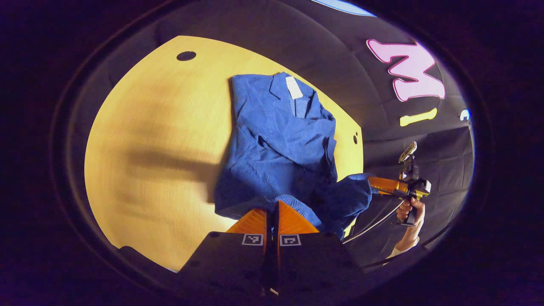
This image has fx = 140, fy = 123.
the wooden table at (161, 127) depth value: 0.204 m
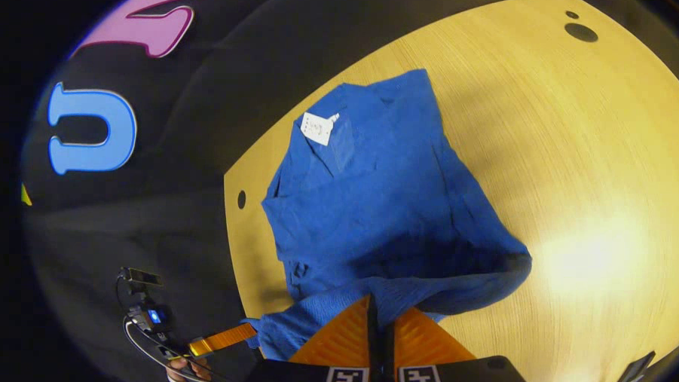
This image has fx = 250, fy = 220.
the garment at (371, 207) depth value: 0.339 m
